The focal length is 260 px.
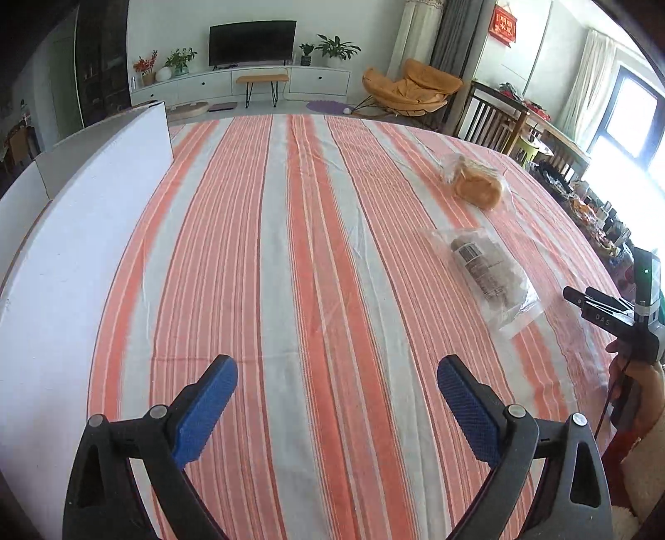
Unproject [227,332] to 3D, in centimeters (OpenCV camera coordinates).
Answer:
(-7.5, 3.3, 16.4)

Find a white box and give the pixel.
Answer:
(75, 200)

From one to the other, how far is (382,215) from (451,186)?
0.486ft

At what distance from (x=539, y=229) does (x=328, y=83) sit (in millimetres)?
2521

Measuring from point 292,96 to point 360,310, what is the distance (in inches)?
103.87

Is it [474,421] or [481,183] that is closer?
[474,421]

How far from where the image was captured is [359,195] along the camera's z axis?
28.0 cm

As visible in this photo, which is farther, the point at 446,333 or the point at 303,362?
the point at 446,333

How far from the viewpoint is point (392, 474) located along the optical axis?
0.123 meters

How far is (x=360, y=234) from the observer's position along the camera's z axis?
9.44 inches

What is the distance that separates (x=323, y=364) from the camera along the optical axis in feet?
0.530

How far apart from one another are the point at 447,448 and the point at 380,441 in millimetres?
50

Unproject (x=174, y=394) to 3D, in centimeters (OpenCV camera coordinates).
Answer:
(-10.4, 7.1, 13.0)

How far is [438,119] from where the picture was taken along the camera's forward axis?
1939 millimetres

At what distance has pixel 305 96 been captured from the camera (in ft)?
6.647

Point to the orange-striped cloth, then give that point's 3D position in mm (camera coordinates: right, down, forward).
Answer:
(316, 258), at (-16, -22, 215)

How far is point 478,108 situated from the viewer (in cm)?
153.4

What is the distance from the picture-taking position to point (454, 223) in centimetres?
28.0
